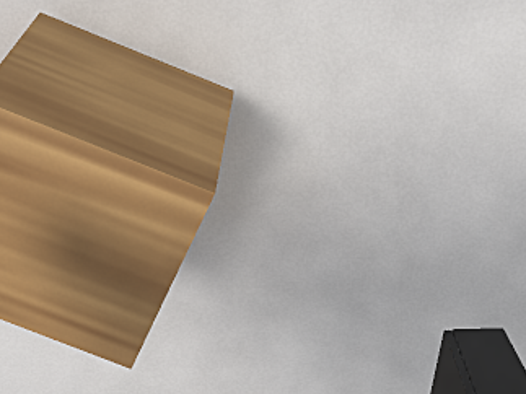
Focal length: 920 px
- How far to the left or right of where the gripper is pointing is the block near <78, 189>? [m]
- Close to 0.018 m left.
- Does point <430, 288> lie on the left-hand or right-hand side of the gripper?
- I'd say right.
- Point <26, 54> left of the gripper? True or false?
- true
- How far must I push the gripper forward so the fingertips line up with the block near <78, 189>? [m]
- It's 0.051 m.
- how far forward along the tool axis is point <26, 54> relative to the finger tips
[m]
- Looks like 0.080 m.
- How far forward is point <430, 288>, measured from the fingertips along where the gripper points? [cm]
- That'd be 8.3 cm.
